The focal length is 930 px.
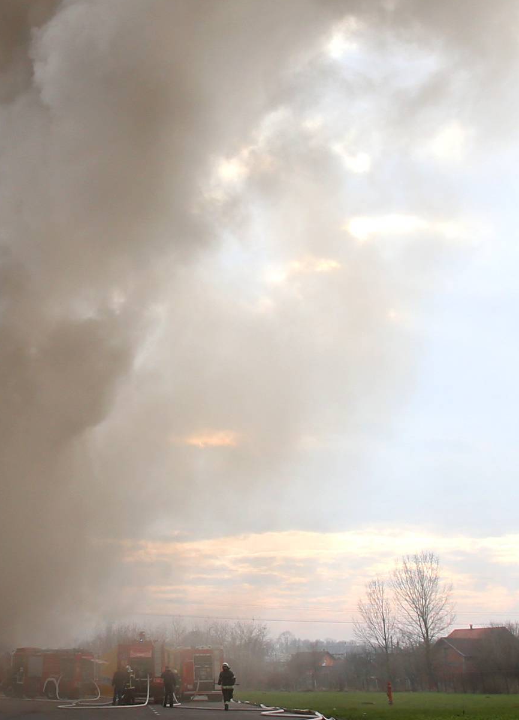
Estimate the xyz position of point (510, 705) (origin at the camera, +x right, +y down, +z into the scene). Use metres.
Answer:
(9.47, 12.95, 36.00)

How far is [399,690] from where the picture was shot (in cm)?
8111

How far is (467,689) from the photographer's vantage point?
6976cm

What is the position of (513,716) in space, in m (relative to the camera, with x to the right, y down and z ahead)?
(6.86, 9.56, 25.79)

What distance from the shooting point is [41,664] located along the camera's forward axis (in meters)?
45.7

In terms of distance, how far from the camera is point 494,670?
64791 mm

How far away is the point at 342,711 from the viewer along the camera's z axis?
2836 centimetres

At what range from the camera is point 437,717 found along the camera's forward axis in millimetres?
24803

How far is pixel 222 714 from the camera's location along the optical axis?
27.7 metres

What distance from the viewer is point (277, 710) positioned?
31423mm

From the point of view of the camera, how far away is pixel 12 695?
46513 mm
